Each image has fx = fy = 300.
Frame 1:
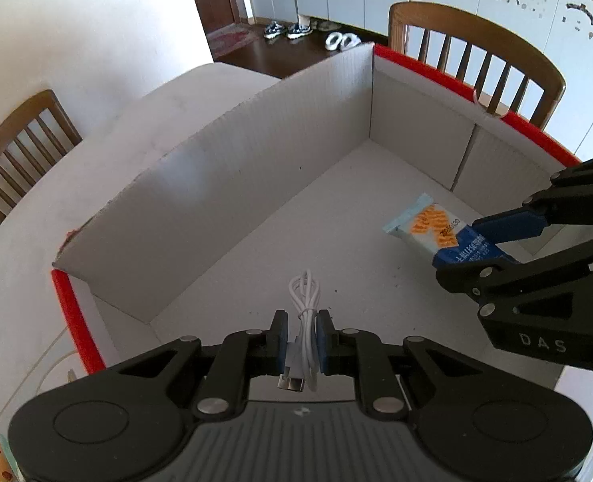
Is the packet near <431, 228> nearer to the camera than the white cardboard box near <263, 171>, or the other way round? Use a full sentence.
The white cardboard box near <263, 171> and the packet near <431, 228> differ in depth, and the closer of them is the packet.
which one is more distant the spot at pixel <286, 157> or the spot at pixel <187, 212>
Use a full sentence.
For the spot at pixel <286, 157> versus the spot at pixel <187, 212>, the deeper object is the spot at pixel <286, 157>.
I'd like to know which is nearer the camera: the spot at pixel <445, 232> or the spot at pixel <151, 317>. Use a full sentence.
Of the spot at pixel <445, 232> and the spot at pixel <151, 317>, the one in front from the camera's view is the spot at pixel <445, 232>.
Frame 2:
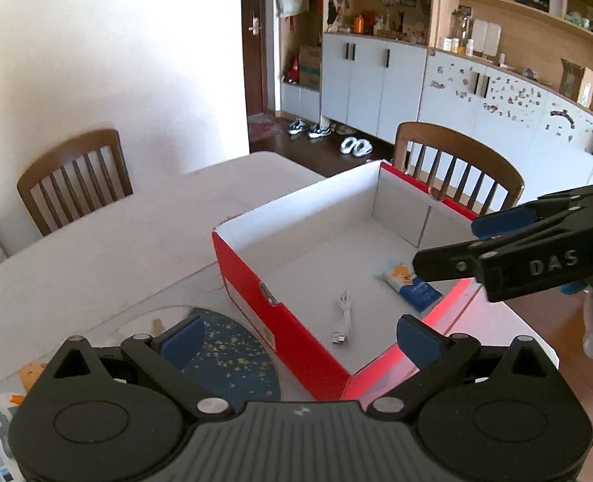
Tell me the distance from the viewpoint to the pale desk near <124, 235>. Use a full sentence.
The pale desk near <124, 235> sits 0.476 meters from the camera.
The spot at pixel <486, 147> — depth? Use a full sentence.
The range from the camera to the spot at pixel <486, 147> is 0.728 meters.
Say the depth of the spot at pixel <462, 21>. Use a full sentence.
Measured from the camera, the spot at pixel <462, 21> is 1.405 meters away.
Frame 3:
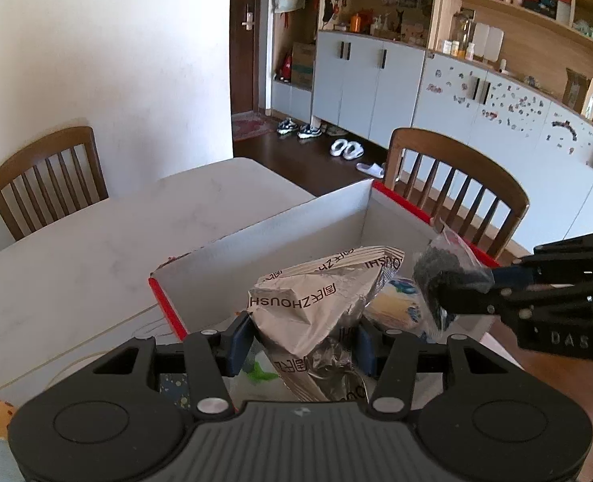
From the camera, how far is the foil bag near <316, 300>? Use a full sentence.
Looking through the camera, the foil bag near <316, 300> is about 0.132 meters away.
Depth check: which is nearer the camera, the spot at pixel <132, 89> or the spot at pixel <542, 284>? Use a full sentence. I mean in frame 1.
Comparing how far the spot at pixel <132, 89> and the spot at pixel <542, 284> are from the camera, the nearer is the spot at pixel <542, 284>.
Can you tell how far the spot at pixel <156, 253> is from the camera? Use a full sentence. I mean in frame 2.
The spot at pixel <156, 253> appears at a camera distance of 0.443 meters.
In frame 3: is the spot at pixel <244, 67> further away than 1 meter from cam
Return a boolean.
True
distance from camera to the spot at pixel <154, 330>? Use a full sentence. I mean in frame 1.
Relative to the camera, the spot at pixel <154, 330> sits at a depth of 0.214 meters.
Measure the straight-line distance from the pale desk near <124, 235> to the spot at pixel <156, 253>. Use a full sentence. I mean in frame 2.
The segment joining the pale desk near <124, 235> and the spot at pixel <156, 253> has a length of 0.097 meters.
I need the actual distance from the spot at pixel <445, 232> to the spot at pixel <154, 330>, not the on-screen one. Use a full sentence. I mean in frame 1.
The estimated distance from the spot at pixel <154, 330> to the spot at pixel <445, 232> is 0.225 meters.
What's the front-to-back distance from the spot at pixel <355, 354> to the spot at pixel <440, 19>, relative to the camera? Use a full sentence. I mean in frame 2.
The additional distance from the camera to the spot at pixel <440, 19>, beyond the spot at pixel <355, 354>, is 1.079 meters.
